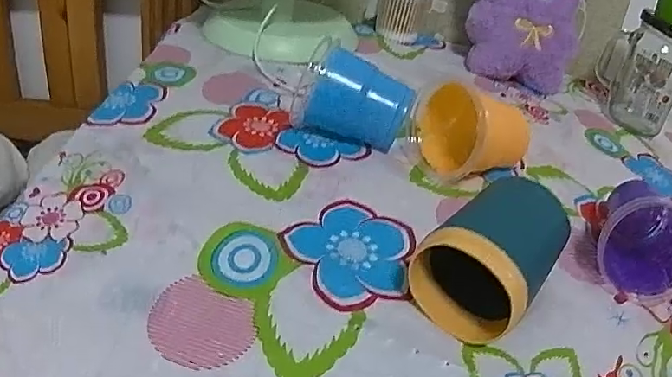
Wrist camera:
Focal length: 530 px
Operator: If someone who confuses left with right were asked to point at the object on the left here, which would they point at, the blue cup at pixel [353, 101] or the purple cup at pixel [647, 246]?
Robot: the purple cup
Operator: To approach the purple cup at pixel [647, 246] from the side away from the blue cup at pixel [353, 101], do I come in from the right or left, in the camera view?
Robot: right
